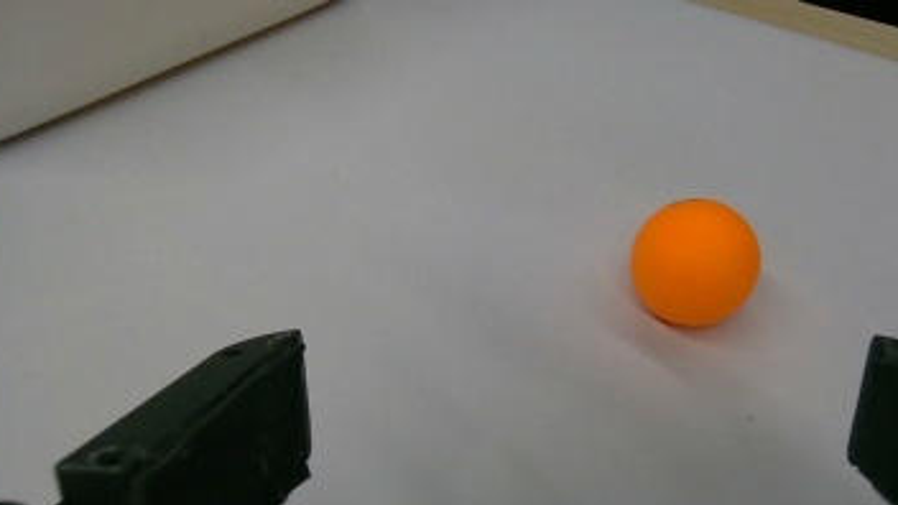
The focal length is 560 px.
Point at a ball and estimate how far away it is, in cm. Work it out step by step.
Position in the image: (692, 261)
Edge pixels: (631, 263), (761, 263)
Apparent size = 761 − 631 = 130 px
Real size ≈ 3.9 cm
Distance = focal length × real size / apparent size = 560 × 3.9 / 130 = 16.8 cm
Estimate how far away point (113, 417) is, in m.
0.169
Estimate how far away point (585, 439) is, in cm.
16.0
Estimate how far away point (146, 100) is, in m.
0.278
